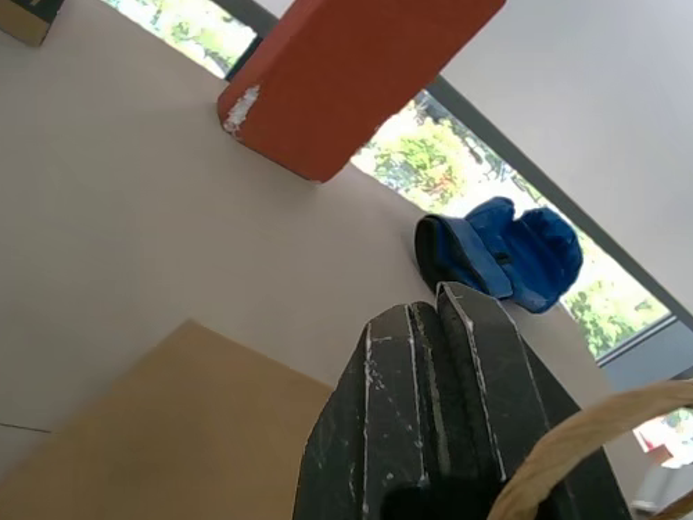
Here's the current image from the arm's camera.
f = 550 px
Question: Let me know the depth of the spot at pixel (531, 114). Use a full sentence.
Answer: The spot at pixel (531, 114) has a depth from the camera of 81.7 cm.

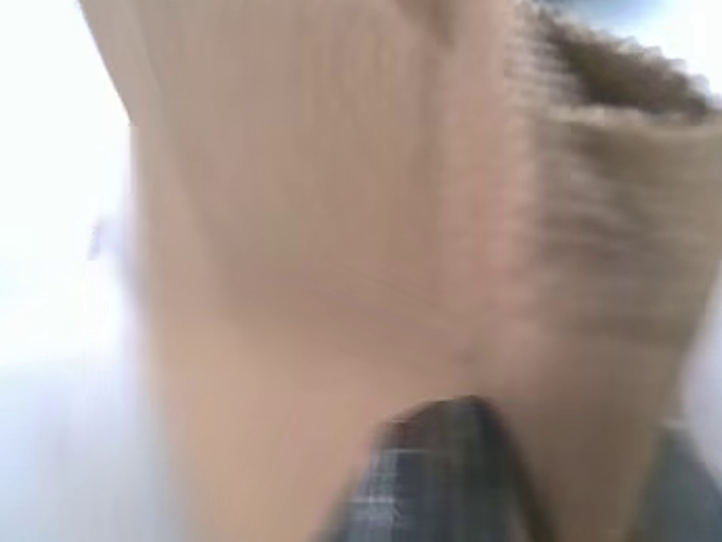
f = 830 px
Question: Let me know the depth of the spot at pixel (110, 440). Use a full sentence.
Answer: The spot at pixel (110, 440) has a depth from the camera of 23.3 cm.

